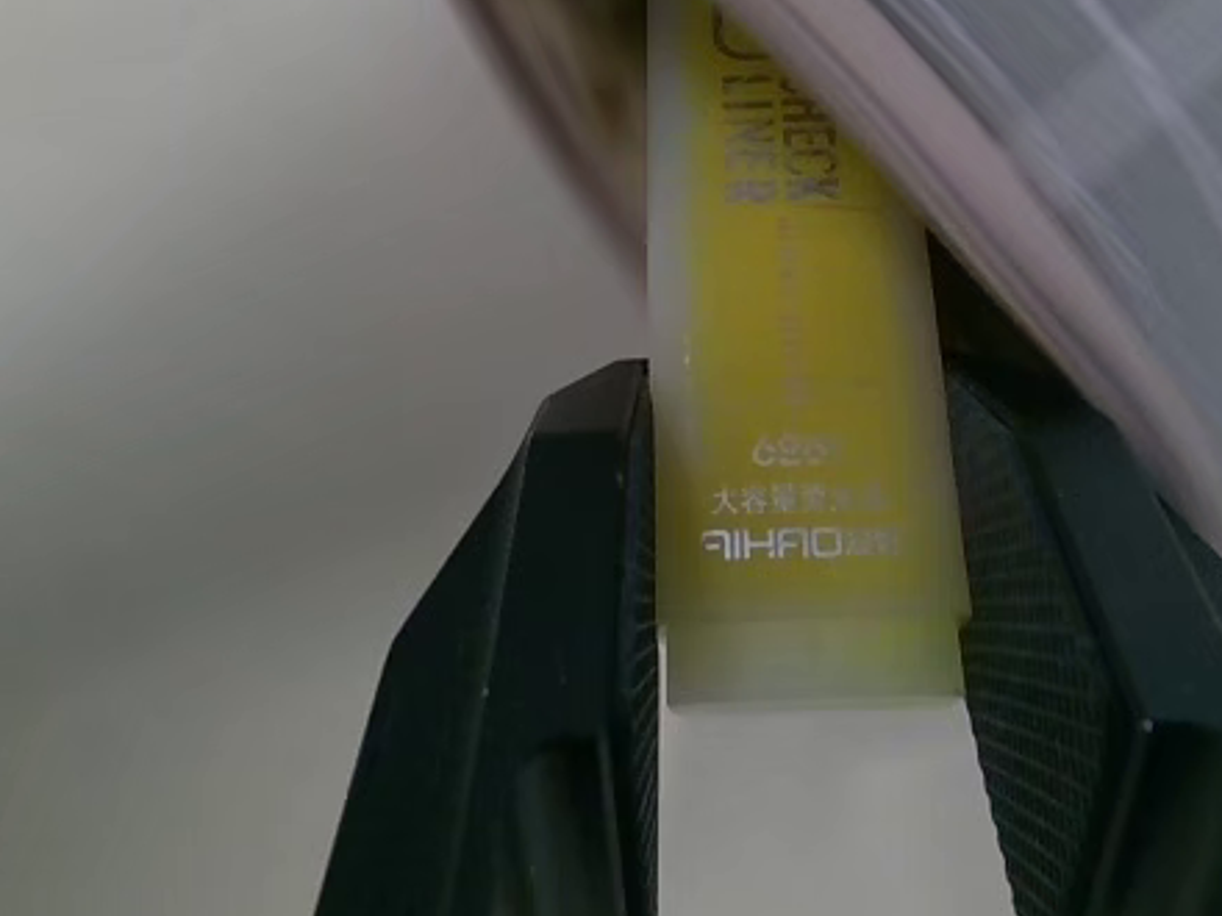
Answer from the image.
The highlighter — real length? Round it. 5cm, roughly.
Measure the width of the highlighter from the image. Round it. Just about 2cm.
